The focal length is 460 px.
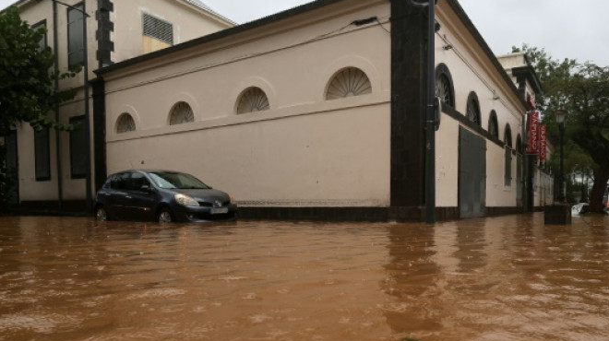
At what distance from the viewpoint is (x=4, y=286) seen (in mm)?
3228

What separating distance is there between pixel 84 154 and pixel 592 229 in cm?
1724

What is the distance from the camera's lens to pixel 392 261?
4.43m

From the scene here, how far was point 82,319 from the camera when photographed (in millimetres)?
2348

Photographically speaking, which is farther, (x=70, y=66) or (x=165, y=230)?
(x=70, y=66)

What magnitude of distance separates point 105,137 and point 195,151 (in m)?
5.03

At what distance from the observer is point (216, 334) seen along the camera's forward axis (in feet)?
6.86

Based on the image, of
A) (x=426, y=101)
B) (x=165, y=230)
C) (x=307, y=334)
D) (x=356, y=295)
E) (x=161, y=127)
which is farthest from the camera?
(x=161, y=127)

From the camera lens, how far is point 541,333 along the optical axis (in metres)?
2.13

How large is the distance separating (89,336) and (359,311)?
4.43 feet

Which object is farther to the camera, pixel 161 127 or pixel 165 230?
pixel 161 127

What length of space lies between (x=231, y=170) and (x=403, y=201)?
221 inches

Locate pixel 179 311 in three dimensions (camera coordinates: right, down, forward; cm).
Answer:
(-68, 77, 250)

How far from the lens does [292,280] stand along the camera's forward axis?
3.37 metres

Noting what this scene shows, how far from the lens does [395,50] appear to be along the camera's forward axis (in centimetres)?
1088

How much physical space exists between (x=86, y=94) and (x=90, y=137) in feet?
7.32

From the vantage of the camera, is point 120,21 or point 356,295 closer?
point 356,295

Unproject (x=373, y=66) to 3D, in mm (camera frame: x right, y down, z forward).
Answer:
(1700, -2571, 11250)

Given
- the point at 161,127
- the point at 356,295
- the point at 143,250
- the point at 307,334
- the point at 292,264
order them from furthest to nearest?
1. the point at 161,127
2. the point at 143,250
3. the point at 292,264
4. the point at 356,295
5. the point at 307,334

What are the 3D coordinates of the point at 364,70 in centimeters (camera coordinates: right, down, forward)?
(151, -250, 1136)

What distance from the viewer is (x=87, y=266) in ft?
13.4

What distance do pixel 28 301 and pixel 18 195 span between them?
21476 millimetres

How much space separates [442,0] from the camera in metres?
11.7
